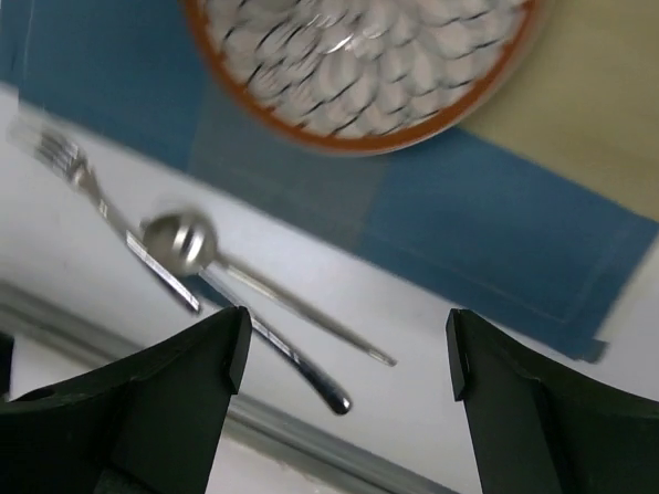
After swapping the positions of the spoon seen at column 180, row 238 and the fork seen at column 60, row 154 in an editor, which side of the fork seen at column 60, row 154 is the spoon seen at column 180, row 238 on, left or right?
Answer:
left
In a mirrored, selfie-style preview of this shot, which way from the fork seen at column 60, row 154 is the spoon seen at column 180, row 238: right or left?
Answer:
left
